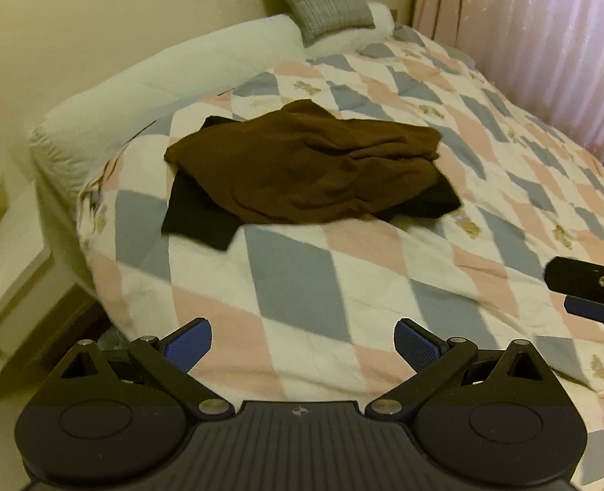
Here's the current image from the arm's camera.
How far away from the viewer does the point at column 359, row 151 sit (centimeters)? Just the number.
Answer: 40.0
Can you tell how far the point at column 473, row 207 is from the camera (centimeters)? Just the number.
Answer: 52.2
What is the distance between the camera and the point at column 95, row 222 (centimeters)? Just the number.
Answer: 47.7
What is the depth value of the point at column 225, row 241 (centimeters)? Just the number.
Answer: 42.3
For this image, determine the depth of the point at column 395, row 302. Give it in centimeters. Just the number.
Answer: 42.5
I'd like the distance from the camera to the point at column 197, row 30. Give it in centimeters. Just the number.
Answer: 68.4
